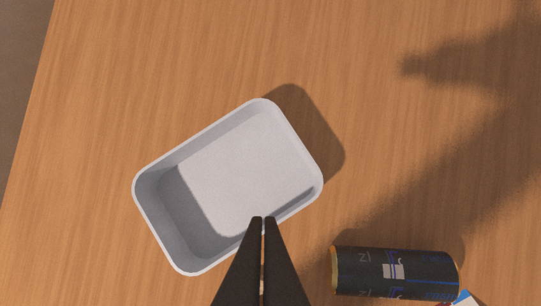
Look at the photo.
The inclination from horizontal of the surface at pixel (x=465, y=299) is 26 degrees.
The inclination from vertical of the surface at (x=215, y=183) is 90 degrees.
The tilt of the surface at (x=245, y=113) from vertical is 0 degrees.
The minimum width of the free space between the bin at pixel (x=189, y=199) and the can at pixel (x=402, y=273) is 6 cm.
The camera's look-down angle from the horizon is 84 degrees.
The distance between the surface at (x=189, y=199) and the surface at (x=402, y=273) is 26 cm.
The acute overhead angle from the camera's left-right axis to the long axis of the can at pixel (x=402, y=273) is 3 degrees.
